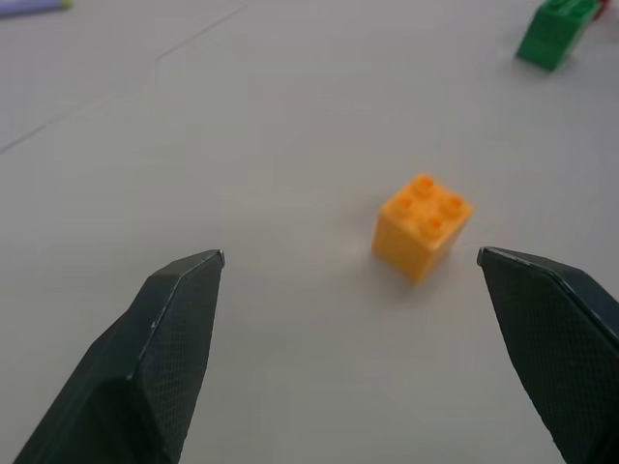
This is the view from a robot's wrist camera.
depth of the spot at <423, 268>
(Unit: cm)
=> 17.6 cm
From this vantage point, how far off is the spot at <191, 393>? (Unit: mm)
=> 73 mm
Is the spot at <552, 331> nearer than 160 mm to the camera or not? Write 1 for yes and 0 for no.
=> 1
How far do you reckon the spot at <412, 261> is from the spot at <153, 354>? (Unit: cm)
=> 14.1 cm
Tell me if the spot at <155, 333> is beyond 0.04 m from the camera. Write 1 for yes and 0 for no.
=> 1
